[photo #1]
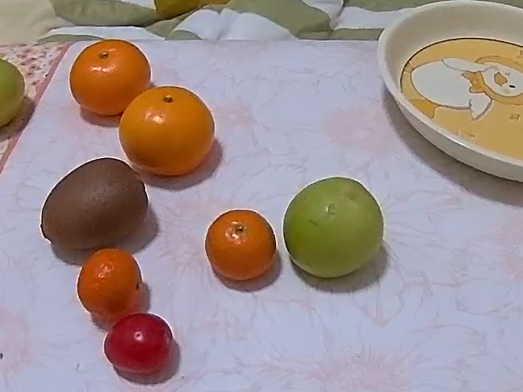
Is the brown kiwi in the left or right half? left
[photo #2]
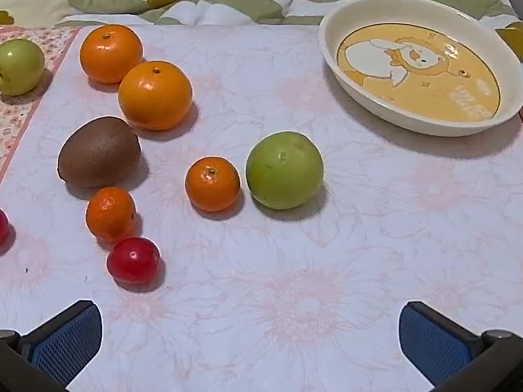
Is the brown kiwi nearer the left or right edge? left
